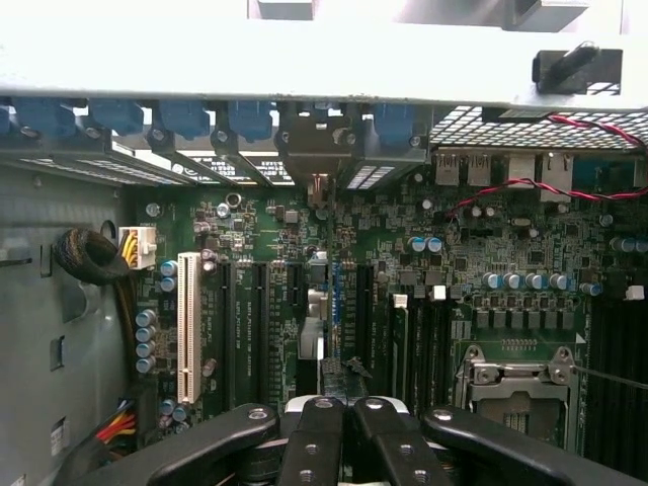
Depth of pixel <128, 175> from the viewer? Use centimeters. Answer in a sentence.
Pixel <128, 175> is at a depth of 18.6 cm.
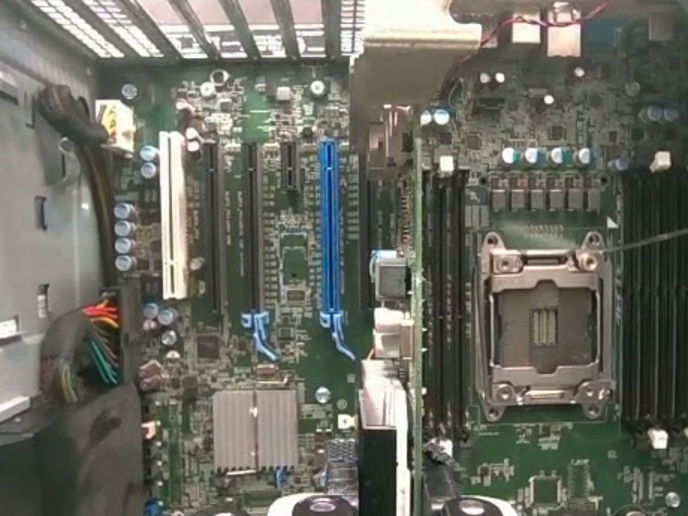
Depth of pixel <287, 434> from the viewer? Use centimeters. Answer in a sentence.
Pixel <287, 434> is at a depth of 31.4 cm.
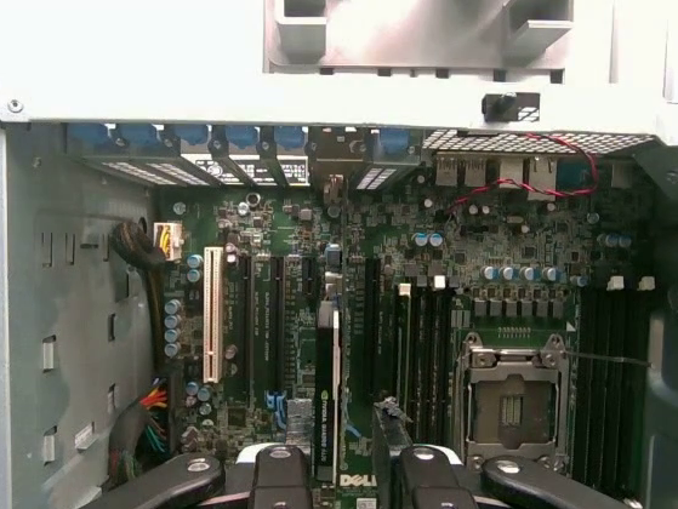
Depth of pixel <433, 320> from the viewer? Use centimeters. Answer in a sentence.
Pixel <433, 320> is at a depth of 31.2 cm.
